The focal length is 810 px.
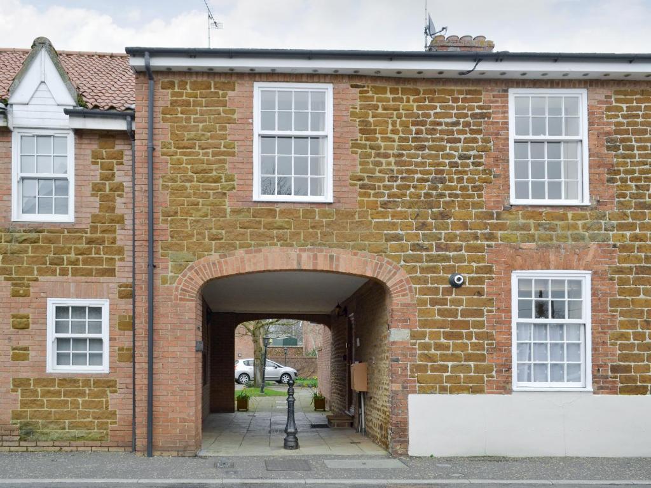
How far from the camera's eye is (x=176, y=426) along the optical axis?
12617 millimetres

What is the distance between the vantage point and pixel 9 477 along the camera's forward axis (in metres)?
10.9

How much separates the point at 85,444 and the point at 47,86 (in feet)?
19.4

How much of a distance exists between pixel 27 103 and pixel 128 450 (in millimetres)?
5907

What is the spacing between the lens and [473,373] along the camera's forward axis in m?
13.0

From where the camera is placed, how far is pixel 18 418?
42.6ft

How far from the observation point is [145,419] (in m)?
12.7

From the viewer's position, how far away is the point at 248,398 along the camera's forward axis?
23.5 meters

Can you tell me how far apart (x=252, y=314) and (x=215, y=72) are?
11974 millimetres

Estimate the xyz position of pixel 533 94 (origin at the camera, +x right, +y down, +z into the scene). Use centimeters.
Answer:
(345, -249, 1347)

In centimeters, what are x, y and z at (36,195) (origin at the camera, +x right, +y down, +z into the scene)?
(-476, -80, 1337)

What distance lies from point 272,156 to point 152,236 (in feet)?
7.62

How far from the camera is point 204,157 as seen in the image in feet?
42.8

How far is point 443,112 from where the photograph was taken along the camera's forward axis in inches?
527

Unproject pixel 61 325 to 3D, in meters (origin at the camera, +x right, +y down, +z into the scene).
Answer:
(-4.30, 1.32, 13.23)

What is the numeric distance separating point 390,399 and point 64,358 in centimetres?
535

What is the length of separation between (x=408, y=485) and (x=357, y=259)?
377 centimetres

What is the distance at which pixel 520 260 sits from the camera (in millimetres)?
13148
